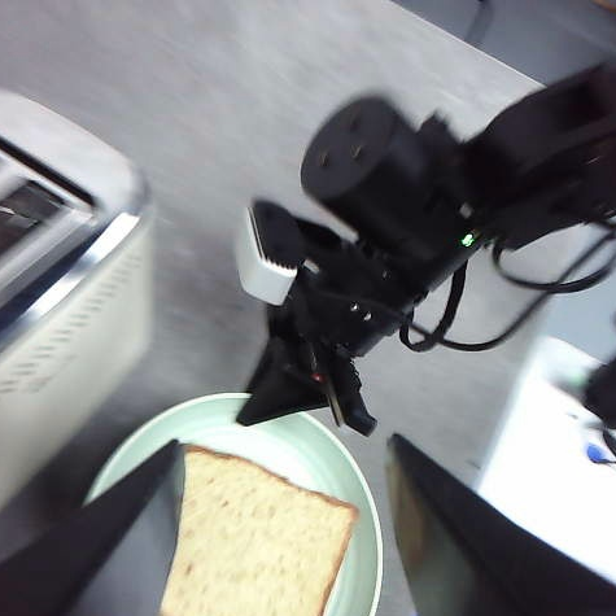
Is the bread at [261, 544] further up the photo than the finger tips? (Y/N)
N.
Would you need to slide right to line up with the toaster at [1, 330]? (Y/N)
N
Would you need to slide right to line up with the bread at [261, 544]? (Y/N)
N
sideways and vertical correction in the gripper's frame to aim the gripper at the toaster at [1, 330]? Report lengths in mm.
Move the gripper 143 millimetres left and 40 millimetres down.
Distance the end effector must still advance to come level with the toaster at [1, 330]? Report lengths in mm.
167 millimetres ahead.
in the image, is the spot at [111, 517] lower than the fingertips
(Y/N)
Y.
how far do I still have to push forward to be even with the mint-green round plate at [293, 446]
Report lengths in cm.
I'd say 26.4 centimetres.
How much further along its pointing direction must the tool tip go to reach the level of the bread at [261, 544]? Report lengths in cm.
Still 16.1 centimetres.
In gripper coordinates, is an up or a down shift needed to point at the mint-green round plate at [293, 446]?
Move the gripper down.
